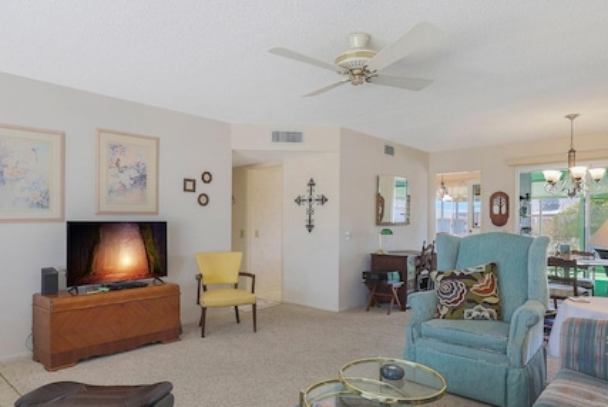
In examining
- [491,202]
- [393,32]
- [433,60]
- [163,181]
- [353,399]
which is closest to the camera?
[353,399]

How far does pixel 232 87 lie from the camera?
152 inches

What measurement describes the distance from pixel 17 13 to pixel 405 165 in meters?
5.69

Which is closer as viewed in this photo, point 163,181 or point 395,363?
point 395,363

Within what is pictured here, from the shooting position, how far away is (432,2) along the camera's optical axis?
2.44 m

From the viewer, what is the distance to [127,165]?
422cm

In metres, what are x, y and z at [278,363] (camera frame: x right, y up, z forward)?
(-0.23, -1.39, 3.49)

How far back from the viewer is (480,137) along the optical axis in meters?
6.31

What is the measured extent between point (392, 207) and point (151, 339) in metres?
4.10

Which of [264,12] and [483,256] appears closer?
[264,12]

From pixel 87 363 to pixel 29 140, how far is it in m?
2.02

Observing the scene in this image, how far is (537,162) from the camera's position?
6.45 metres

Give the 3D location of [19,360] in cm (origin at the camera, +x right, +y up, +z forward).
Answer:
(-249, -137, 340)

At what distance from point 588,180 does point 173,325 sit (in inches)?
242

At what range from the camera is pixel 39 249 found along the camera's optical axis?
3607 mm

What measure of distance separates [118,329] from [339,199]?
3124 mm

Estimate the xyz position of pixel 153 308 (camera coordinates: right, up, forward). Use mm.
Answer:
(-1470, -1018, 3885)

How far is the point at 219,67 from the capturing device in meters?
3.37

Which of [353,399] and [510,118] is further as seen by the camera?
[510,118]

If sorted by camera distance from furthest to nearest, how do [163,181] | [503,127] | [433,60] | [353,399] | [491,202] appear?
[491,202] > [503,127] > [163,181] > [433,60] > [353,399]

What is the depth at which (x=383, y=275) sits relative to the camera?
18.2 ft

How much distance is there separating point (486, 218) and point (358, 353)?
13.9 ft

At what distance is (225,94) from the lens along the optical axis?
4.08 metres
